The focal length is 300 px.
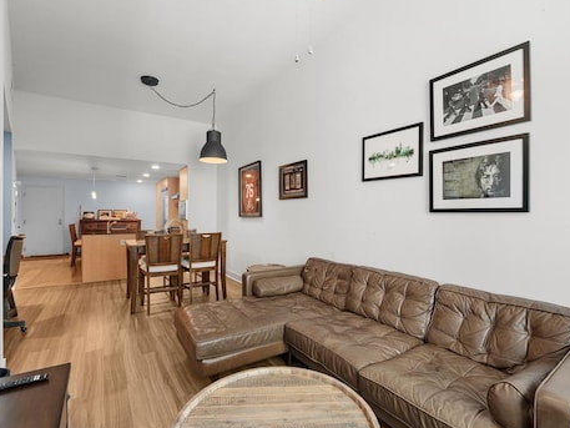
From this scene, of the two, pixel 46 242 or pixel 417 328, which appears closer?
pixel 417 328

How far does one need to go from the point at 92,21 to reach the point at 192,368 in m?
3.21

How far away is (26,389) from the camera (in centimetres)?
98

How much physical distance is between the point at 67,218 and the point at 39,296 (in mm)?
5055

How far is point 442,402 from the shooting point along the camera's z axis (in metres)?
1.27

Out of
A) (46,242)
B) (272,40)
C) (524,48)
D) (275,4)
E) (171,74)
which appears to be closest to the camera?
(524,48)

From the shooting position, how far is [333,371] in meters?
1.75

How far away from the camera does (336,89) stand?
10.1 feet

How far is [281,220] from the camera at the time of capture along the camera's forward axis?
394 cm

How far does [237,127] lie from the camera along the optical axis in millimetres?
4991

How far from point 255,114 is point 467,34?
2988mm

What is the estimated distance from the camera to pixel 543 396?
3.29ft

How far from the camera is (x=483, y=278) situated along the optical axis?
6.30 ft

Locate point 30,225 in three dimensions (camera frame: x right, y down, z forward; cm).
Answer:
(-670, 32, 793)

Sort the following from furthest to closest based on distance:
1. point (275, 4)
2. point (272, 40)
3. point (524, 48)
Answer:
point (272, 40) → point (275, 4) → point (524, 48)

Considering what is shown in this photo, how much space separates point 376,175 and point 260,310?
1.51 metres

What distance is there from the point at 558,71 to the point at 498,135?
390mm

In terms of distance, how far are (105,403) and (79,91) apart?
4166mm

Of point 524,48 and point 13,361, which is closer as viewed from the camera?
point 524,48

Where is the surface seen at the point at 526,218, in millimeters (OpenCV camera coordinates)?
(1410, 35, 1745)

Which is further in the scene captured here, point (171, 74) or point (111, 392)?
point (171, 74)

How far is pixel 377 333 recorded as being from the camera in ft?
6.45

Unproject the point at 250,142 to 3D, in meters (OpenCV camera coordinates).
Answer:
(-0.53, -1.07, 4.66)
